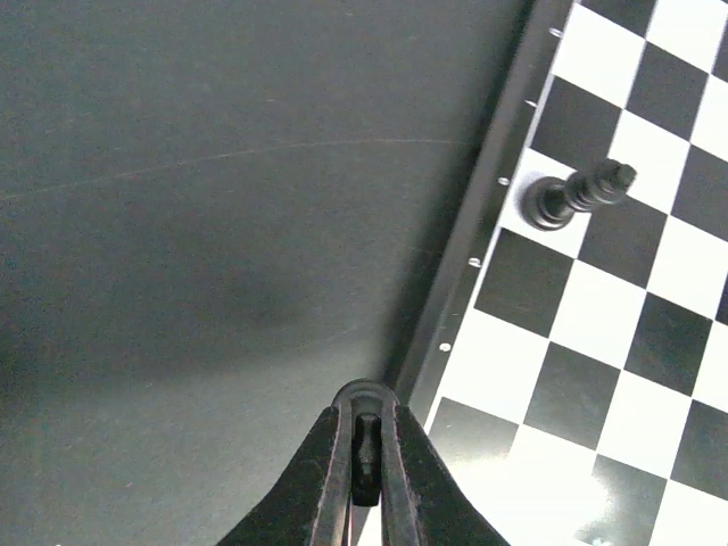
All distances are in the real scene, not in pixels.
Prompt: Determine the distance from pixel (57, 280) to pixel (454, 231).
Response: about 13.7 cm

Prompt: From where the camera stands, is pixel (134, 407) or pixel (431, 474) closer?
Response: pixel (431, 474)

Prompt: Tell me how far into the scene pixel (209, 493) sits, measured from the camera.
Response: about 15.2 cm

Prompt: Camera-wise, pixel (372, 82) or pixel (57, 280), which is closer?
Response: pixel (57, 280)

Prompt: What's the distance to pixel (454, 231) from the camera position?
Response: about 15.8 cm

Prompt: For this image, determine the depth of pixel (648, 333).
Response: about 16.6 cm

Prompt: What is the Euclidean distance between pixel (134, 407) and pixel (431, 474)?
Response: about 12.5 cm

